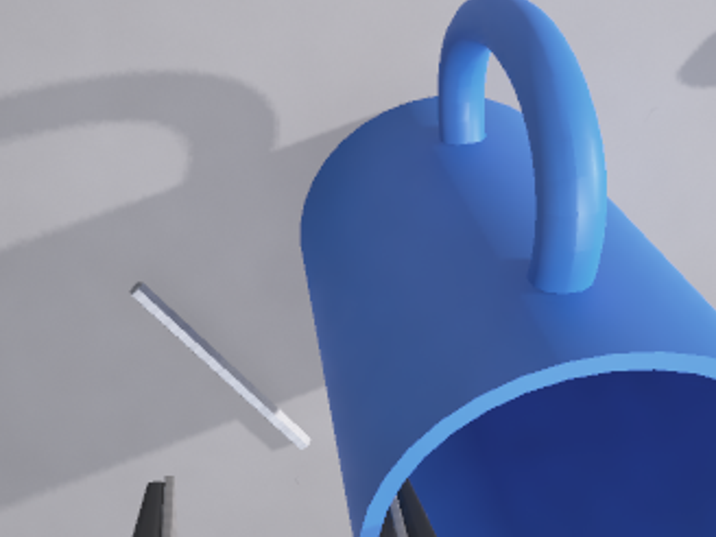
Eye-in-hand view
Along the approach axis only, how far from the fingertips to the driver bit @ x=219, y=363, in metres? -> 0.095 m along the approach axis.
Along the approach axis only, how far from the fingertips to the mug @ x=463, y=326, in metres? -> 0.005 m along the approach axis.
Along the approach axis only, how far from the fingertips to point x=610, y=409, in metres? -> 0.042 m along the approach axis.
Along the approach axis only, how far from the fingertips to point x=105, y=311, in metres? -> 0.100 m along the approach axis.
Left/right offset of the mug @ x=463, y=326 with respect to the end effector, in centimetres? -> 2.9 cm right, roughly.
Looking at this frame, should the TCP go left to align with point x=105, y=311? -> Yes
